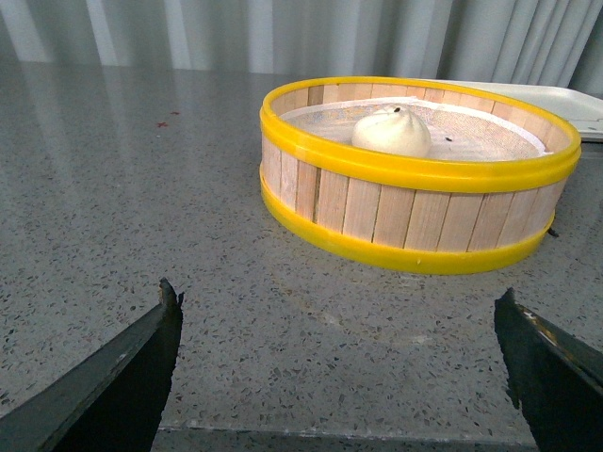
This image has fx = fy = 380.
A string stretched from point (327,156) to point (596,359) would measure 15 cm.
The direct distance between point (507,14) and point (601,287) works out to 62 cm.
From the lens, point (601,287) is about 22 cm away.
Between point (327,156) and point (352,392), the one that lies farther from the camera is point (327,156).
